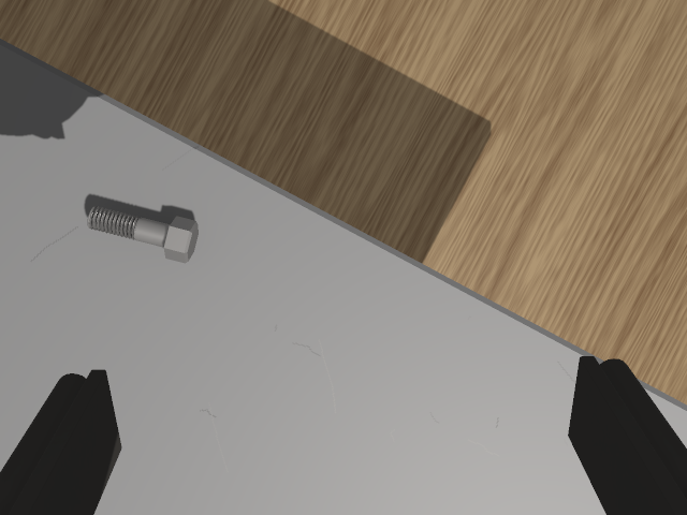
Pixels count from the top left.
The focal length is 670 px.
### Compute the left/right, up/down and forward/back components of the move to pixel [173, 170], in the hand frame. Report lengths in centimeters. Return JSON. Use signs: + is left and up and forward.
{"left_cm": 5.5, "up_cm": 0.0, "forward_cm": 12.7}

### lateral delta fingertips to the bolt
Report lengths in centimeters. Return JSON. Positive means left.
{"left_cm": 6.1}

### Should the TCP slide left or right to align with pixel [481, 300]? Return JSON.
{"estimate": "right"}

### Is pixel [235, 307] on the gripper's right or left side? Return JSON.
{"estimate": "left"}

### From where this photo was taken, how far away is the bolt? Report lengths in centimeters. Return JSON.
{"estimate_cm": 21.4}

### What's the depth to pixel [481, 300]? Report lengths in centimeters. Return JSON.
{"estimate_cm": 22.8}

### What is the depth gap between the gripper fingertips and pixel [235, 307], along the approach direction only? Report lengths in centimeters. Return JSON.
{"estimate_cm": 10.9}

